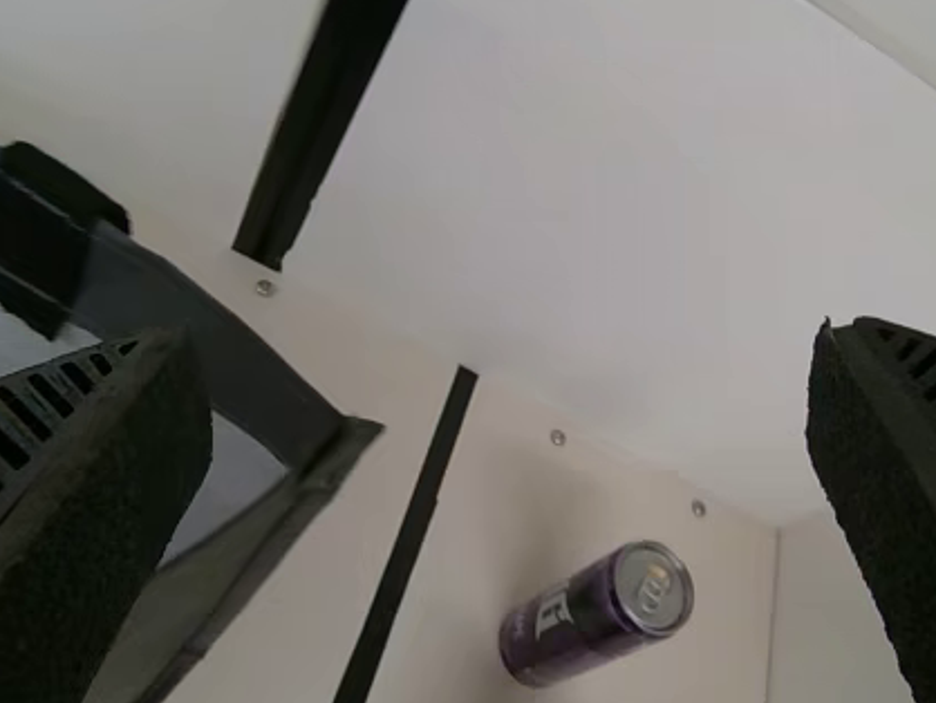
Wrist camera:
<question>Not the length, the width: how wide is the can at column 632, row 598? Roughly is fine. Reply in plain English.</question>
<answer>That'd be about 5 cm.</answer>
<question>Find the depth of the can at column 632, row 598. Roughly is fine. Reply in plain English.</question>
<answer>I'd estimate 50 cm.</answer>
